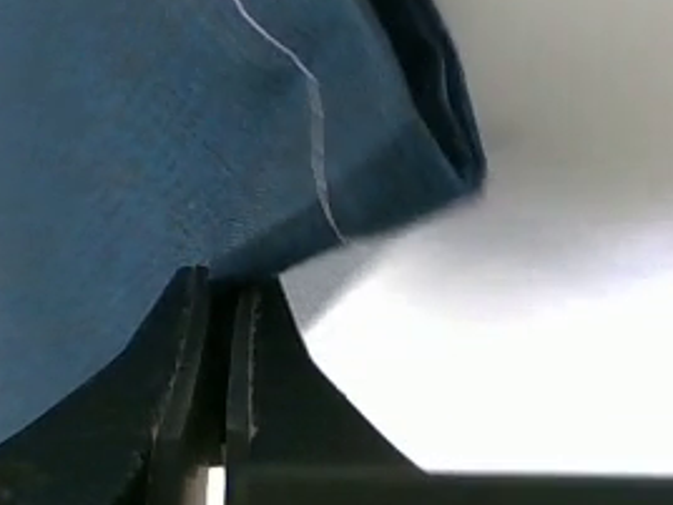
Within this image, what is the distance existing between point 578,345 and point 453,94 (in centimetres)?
4.6

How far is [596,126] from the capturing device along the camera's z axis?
0.145 meters

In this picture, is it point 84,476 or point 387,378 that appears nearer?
point 84,476

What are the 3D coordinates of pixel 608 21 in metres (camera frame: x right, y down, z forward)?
(0.038, -0.032, 0.138)

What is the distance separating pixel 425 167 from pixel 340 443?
0.072 metres

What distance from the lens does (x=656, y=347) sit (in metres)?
0.157

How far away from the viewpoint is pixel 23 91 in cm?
17.6

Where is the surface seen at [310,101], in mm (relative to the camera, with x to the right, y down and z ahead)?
(-4, -24, 153)

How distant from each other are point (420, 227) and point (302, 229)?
0.019m

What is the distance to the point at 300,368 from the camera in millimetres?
106

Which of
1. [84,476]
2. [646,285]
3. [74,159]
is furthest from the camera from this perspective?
[74,159]

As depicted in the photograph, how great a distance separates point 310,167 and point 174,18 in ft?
0.107

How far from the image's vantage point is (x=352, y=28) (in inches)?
5.69

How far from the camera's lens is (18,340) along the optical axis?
20.3 centimetres

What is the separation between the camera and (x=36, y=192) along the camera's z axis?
0.606ft

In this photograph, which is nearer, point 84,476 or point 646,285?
point 84,476

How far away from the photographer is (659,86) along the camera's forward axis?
5.47 inches

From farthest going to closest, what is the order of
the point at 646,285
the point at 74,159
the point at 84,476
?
the point at 74,159 → the point at 646,285 → the point at 84,476

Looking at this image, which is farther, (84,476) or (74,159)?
(74,159)

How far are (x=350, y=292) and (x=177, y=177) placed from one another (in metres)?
0.036

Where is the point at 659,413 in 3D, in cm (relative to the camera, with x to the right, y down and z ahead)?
(5.1, 2.5, 16.2)

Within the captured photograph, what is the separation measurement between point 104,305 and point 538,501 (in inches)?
6.41

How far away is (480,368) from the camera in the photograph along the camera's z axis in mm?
172
